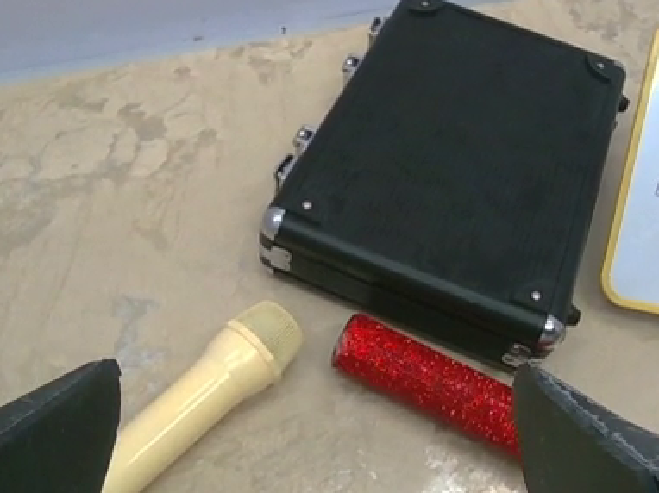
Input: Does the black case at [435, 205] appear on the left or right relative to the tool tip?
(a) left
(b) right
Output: b
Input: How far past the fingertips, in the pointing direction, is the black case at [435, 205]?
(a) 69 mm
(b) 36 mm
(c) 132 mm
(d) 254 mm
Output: d
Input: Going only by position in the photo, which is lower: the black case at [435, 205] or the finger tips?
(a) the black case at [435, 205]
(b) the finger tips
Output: b
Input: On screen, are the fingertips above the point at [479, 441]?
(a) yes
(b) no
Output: a
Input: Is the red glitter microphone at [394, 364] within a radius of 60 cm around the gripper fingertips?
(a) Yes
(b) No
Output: a
